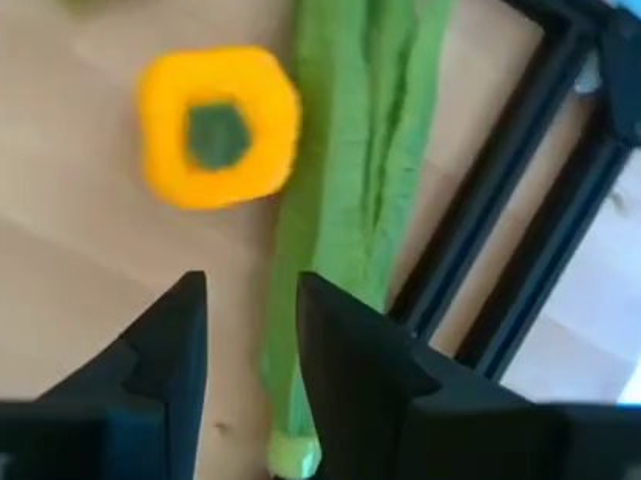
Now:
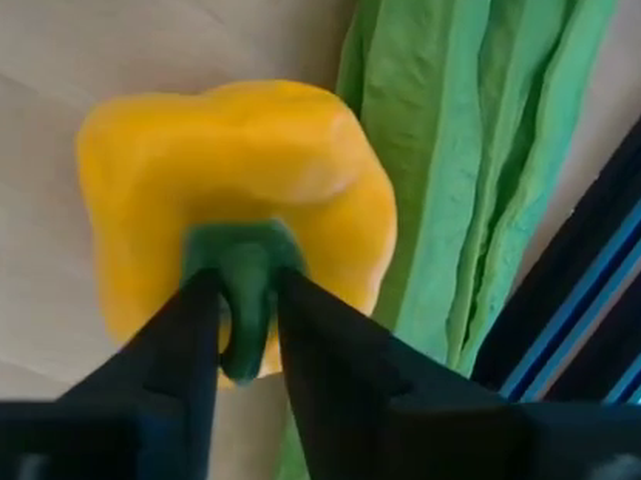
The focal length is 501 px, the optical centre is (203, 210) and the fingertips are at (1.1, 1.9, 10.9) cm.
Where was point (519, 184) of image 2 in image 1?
[400, 119]
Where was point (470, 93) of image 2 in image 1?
[355, 59]
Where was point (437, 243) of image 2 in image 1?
[344, 146]
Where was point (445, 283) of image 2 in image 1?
[354, 175]
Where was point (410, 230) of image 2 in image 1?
[323, 139]
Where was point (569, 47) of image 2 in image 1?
[419, 37]
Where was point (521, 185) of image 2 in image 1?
[401, 120]
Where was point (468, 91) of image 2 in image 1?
[354, 58]
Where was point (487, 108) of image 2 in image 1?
[371, 72]
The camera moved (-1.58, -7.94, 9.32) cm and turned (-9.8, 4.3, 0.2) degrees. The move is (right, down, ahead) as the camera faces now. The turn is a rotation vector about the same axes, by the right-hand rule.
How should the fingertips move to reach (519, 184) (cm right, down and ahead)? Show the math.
In image 1: (400, 119)
Lens distortion: small
Corrected for the turn = (400, 119) rotated by (9.8, -4.3, -0.2) degrees = (365, 30)
Parallax in x = 365 - 519 = -154 px
Pixels from centre = 365 - 203 = 162 px
Depth = (focal length * move right - pixels from centre * move ahead) / parallax = (501 * (-1.58) - 162 * 9.32) / (-154) = (-791.58 - 1509.84) / (-154) = -2301.42 / (-154) = 14.9 cm
Right of the camera = (x - centre x) * depth / focal length = (519 - 203) * 14.9 / 501 = 9.4 cm
Down from the camera = (y - centre y) * depth / focal length = (184 - 210) * 14.9 / 501 = -0.8 cm
Offset = (right, down, depth) - fingertips = (9.4, -0.8, 14.9) - (1.1, 1.9, 10.9) = (8.3, -2.7, 4.0) cm
Between the fingers? no
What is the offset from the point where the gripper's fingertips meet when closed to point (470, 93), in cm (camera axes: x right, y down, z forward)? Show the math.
In image 1: (355, 59)
Lens distortion: small
Corrected for the turn = (355, 59) rotated by (9.8, -4.3, -0.2) degrees = (323, -37)
Parallax in x = 323 - 470 = -147 px
Pixels from centre = 323 - 203 = 120 px
Depth = (focal length * move right - pixels from centre * move ahead) / parallax = (501 * (-1.58) - 120 * 9.32) / (-147) = (-791.58 - 1118.4) / (-147) = -1909.98 / (-147) = 13.0 cm
Right of the camera = (x - centre x) * depth / focal length = (470 - 203) * 13.0 / 501 = 6.9 cm
Down from the camera = (y - centre y) * depth / focal length = (93 - 210) * 13.0 / 501 = -3.0 cm
Offset = (right, down, depth) - fingertips = (6.9, -3.0, 13.0) - (1.1, 1.9, 10.9) = (5.8, -4.9, 2.1) cm
Between the fingers? no
